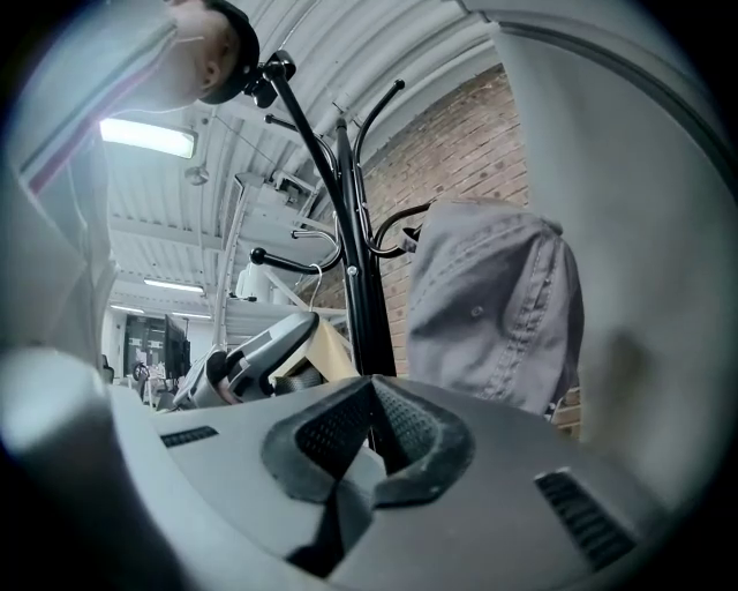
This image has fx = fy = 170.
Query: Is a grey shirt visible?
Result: Yes.
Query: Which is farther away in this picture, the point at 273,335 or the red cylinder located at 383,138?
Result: There isn't a red cylinder in this view.
